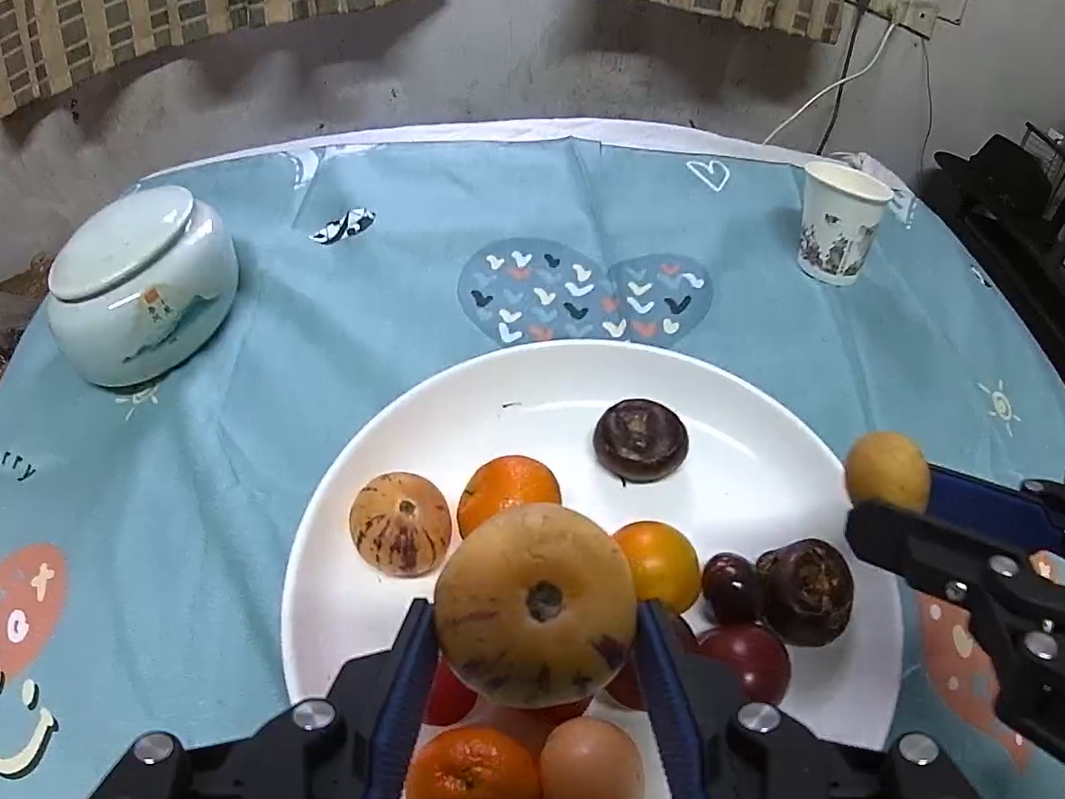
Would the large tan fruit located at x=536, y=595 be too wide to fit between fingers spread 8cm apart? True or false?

False

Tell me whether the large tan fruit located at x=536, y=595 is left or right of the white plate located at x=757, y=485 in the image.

Left

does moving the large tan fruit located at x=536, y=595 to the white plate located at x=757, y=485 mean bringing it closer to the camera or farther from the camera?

Farther

